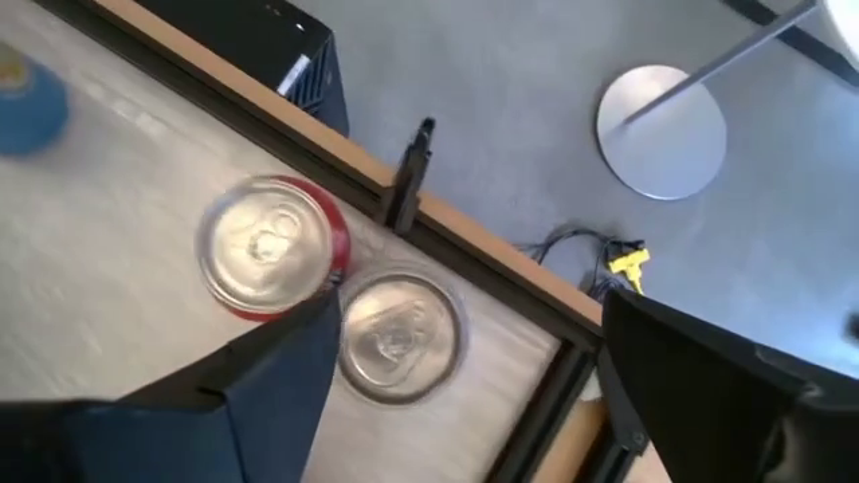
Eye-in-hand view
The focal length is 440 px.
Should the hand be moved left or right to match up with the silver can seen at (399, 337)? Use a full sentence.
Compared with the jaws, the silver can seen at (399, 337) is off to the left.
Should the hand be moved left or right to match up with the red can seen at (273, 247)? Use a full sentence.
Compared with the jaws, the red can seen at (273, 247) is off to the left.
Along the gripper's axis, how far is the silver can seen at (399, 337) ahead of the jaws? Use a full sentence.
The approach depth from the fingertips to the silver can seen at (399, 337) is about 16.9 cm.
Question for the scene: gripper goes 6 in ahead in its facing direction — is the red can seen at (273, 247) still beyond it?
no
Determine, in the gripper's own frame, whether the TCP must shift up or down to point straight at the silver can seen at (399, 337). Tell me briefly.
Move the gripper down.
